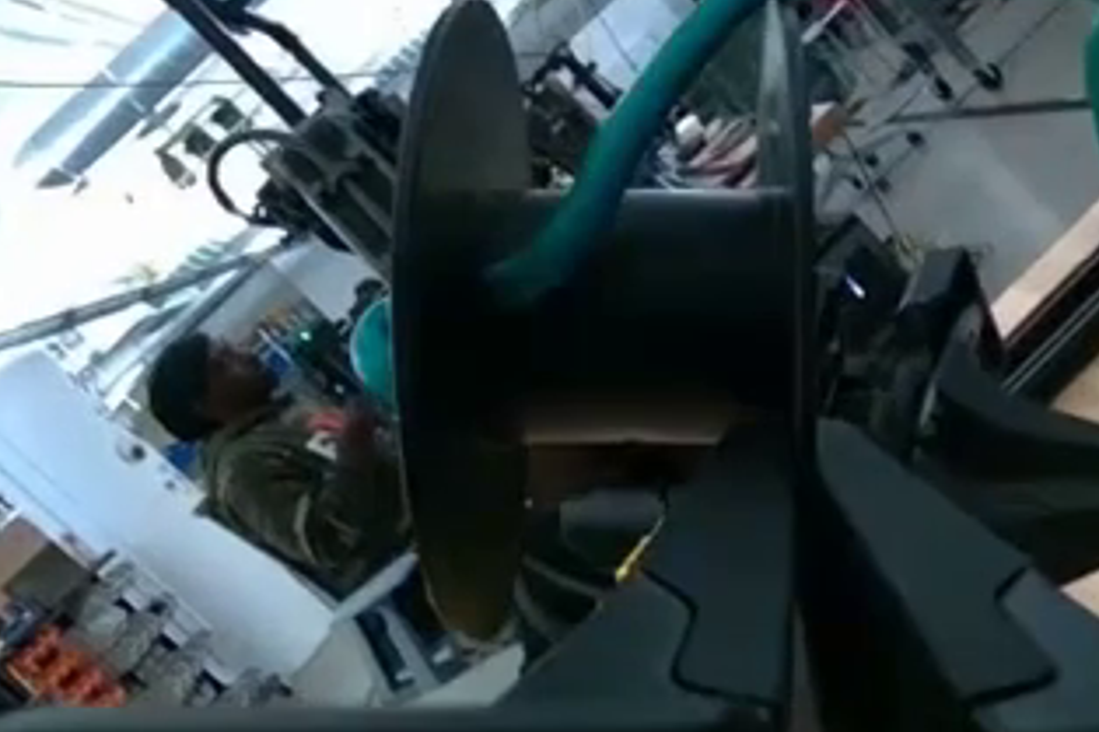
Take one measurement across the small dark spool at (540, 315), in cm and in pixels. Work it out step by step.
True size ≈ 3.9 cm
Edge pixels: (393, 318), (809, 311)
Size in the image = sqrt((809 - 393)^2 + (318 - 311)^2) = 416 px
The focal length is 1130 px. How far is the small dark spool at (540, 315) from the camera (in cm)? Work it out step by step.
Distance = focal length * true size / size in the image = 1130 * 3.9 / 416 = 10.6 cm
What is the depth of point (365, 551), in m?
2.527
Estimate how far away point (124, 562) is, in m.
5.004
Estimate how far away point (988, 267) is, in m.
3.165
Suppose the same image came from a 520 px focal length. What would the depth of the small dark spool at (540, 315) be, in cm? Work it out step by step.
Distance = focal length * true size / size in the image = 520 * 3.9 / 416 = 4.9 cm
